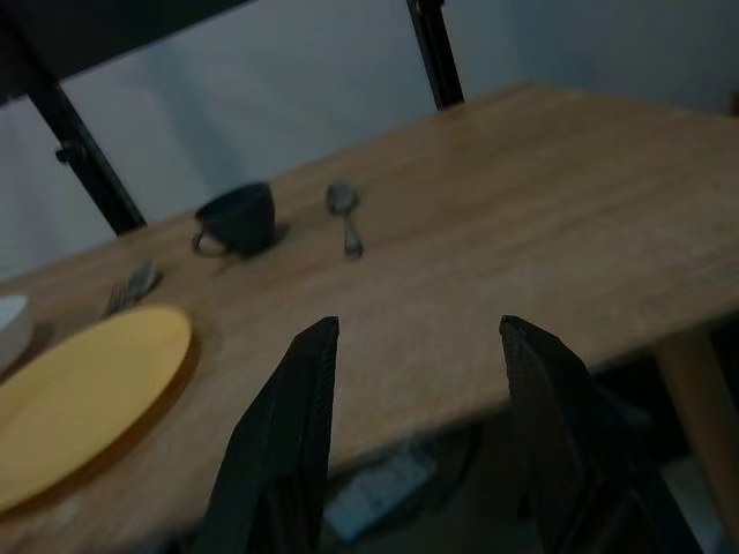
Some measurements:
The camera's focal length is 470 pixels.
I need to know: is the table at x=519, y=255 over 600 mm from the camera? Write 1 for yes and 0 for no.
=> 0
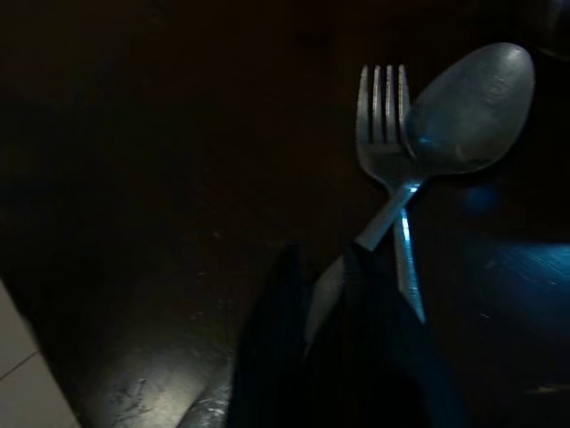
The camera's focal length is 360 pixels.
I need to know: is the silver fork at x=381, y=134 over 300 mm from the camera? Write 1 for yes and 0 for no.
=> 0
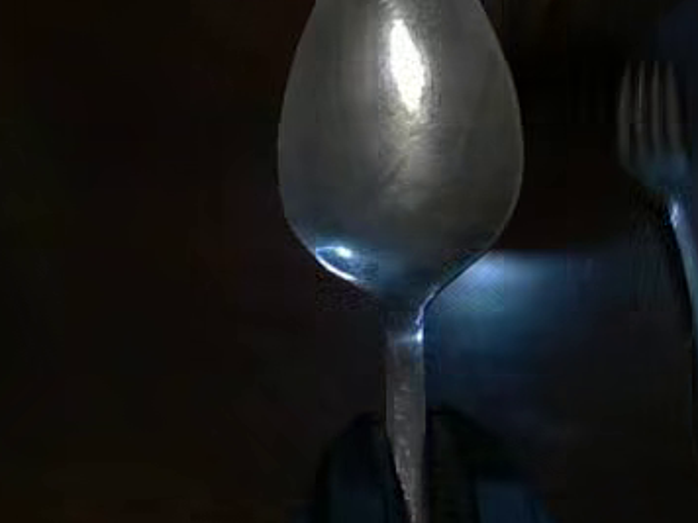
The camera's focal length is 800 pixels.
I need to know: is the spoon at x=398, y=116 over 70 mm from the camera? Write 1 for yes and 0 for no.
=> 1
